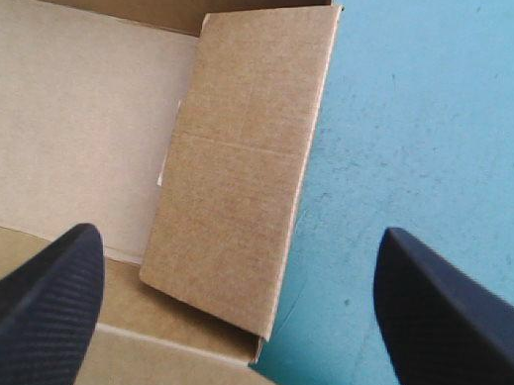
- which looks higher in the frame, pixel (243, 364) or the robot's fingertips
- the robot's fingertips
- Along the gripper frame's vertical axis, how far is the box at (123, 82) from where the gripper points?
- down 2.7 cm
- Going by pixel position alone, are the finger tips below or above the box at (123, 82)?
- below
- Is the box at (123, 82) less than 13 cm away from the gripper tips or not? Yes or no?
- no
